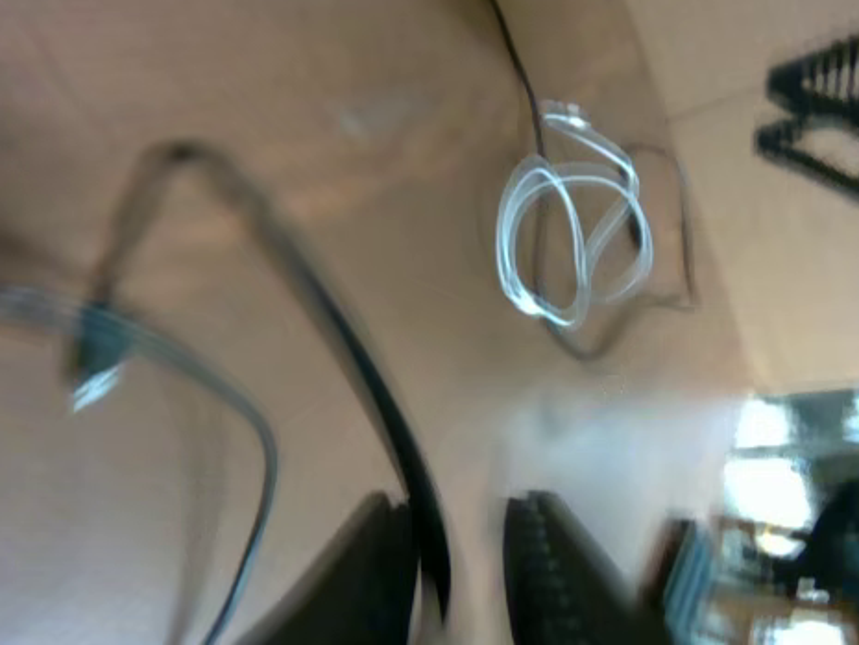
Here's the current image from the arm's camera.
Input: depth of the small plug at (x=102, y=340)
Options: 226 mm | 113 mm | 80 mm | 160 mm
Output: 226 mm
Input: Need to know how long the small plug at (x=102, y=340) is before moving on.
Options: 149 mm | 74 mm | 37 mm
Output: 37 mm
